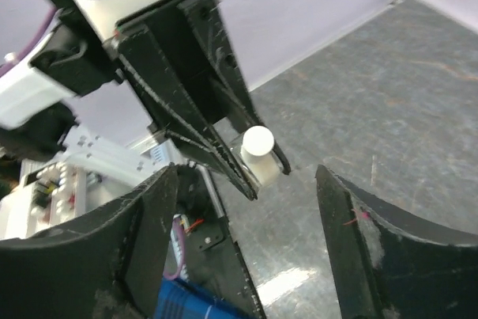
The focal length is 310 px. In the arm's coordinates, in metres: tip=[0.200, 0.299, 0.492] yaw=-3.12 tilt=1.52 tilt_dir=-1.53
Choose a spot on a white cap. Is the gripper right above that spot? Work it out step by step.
White cap: pixel (258, 138)
Where the gripper would land: (349, 307)
Offset right in the image ≈ 0.004 m
Offset up in the image ≈ 0.022 m
Image right, in the arm's axes = (cos(yaw), sin(yaw)) = (cos(-3.12), sin(-3.12)) = (-1.000, -0.022)
Image up, in the arm's axes = (-sin(yaw), cos(yaw)) = (0.022, -1.000)
Move = offset right · image right + offset up · image up = 0.004 · (-1.000, -0.022) + 0.022 · (0.022, -1.000) = (-0.004, -0.022) m
New position = tip + move = (0.200, 0.299) + (-0.004, -0.022) = (0.196, 0.277) m
Length of the move = √((-0.004)² + (-0.022)²) = 0.022 m
Lined up (within 0.02 m)? 0.022 ≥ 0.02, so no
